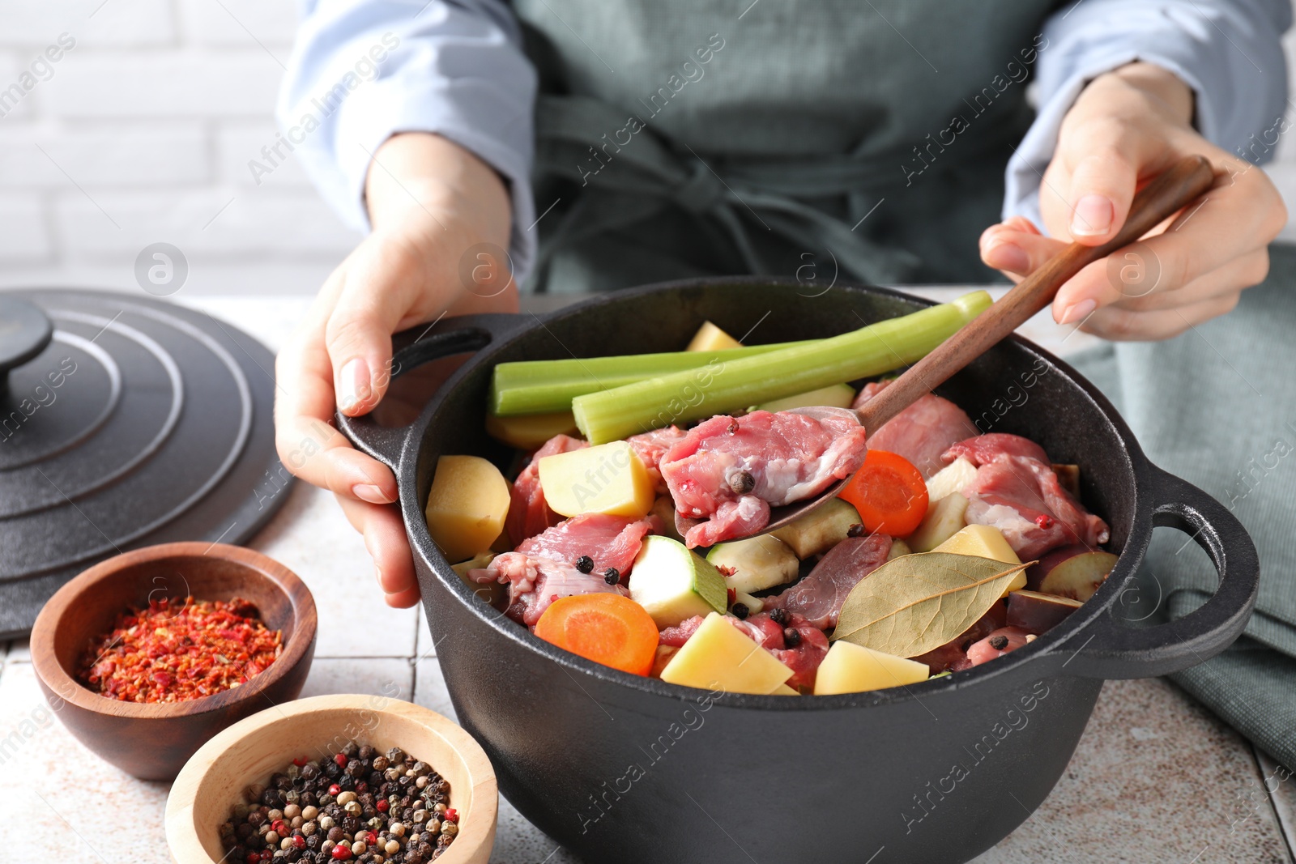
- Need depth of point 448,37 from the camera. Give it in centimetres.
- The depth is 71.9 centimetres.
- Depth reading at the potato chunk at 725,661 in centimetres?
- It's roughly 43.4 centimetres from the lens.
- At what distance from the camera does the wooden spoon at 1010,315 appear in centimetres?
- Depth: 53.1 centimetres.
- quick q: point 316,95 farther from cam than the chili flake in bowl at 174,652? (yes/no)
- Yes
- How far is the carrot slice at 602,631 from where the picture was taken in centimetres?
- Looks like 46.0 centimetres.
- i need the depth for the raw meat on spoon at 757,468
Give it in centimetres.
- Roughly 49.5 centimetres from the viewpoint.
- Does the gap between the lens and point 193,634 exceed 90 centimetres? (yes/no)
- No
